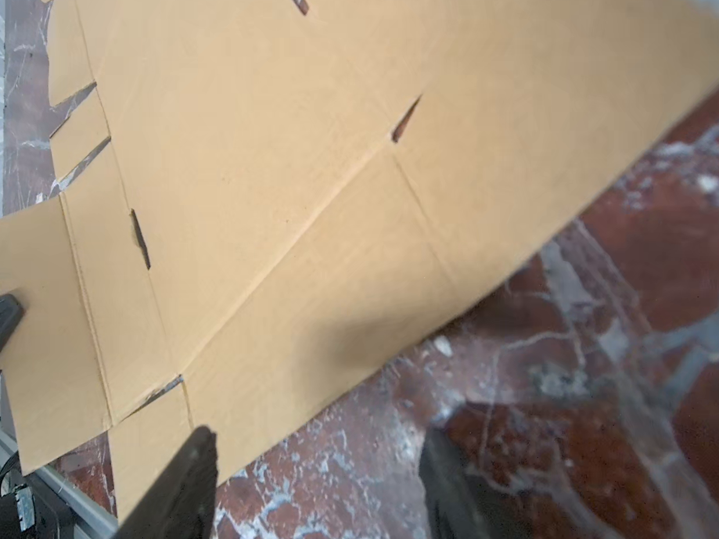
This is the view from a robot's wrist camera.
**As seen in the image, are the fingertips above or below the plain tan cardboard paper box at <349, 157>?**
Below

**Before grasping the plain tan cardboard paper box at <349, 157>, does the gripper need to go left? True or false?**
False

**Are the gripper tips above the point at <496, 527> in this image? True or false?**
True

